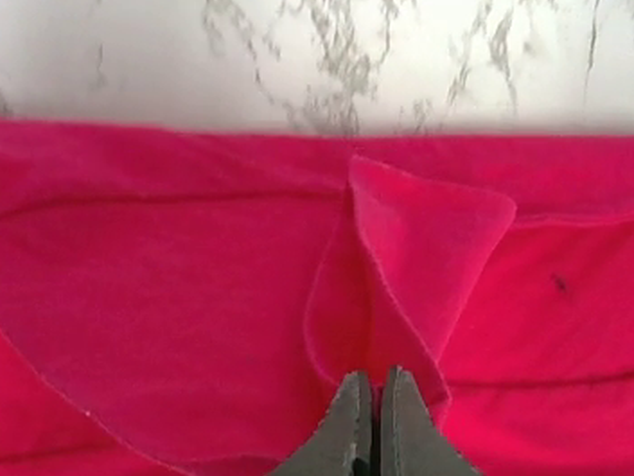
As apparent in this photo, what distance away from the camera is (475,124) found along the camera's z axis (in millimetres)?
396

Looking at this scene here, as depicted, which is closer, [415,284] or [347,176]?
[415,284]

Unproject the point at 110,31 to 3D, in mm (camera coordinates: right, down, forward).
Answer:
(-85, -85, 310)

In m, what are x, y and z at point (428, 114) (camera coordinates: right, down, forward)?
(0.060, -0.066, 0.382)

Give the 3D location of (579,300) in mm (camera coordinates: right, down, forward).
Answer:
(170, 40, 442)

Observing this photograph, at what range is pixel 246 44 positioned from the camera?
0.336m

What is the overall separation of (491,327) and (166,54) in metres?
0.234

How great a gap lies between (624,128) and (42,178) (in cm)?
35.0

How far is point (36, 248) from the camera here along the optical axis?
0.957ft

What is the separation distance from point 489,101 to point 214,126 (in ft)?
0.527

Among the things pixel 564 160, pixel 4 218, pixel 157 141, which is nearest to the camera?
pixel 4 218

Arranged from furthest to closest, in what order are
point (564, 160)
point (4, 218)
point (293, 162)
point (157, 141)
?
point (564, 160), point (293, 162), point (157, 141), point (4, 218)

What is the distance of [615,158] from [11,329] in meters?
0.342

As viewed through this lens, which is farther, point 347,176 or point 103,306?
point 347,176

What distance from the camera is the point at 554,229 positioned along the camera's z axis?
424 mm

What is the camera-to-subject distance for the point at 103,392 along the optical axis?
11.70 inches

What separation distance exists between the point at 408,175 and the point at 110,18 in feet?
0.504

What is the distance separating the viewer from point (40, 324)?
0.952 ft

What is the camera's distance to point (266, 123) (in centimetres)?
34.3

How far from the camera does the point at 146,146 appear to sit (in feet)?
1.003

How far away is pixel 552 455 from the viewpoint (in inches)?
17.54

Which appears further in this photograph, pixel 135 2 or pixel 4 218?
pixel 135 2

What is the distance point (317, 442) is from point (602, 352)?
0.412m
